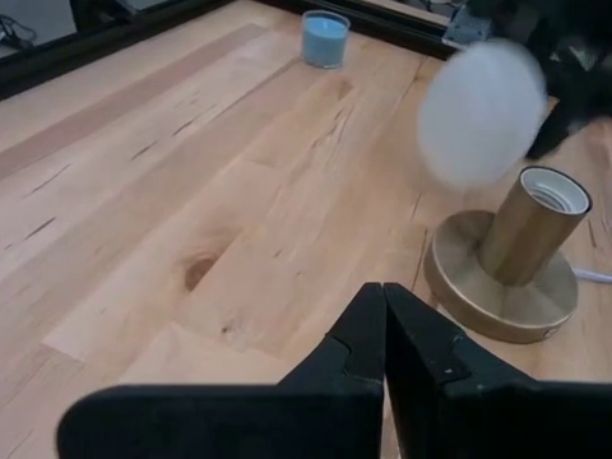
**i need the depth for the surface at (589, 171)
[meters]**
0.375 m.

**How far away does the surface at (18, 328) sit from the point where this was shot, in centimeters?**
21.2 cm.

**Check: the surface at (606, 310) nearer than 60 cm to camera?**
Yes.

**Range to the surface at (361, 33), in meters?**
0.549 m.

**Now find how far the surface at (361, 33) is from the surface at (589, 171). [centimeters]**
33.6 cm.

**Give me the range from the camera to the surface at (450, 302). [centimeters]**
24.1 cm.

